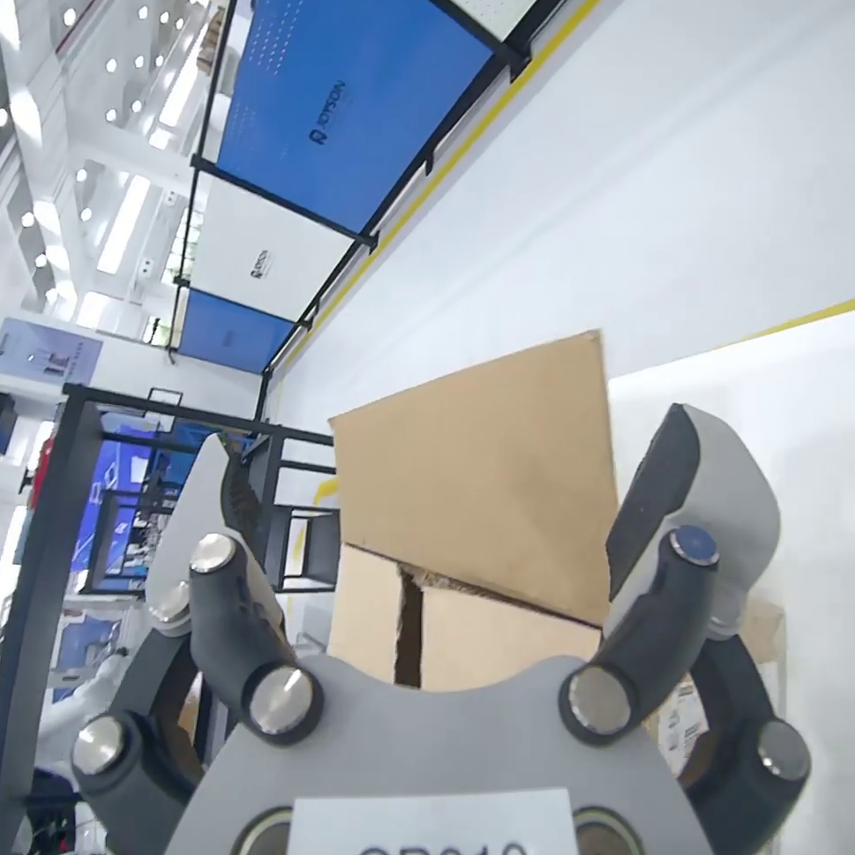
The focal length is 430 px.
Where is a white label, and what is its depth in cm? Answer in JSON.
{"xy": [503, 822], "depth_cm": 4.6}
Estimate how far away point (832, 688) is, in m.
0.22
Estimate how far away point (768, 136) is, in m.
0.92
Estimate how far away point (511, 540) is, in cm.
21.1
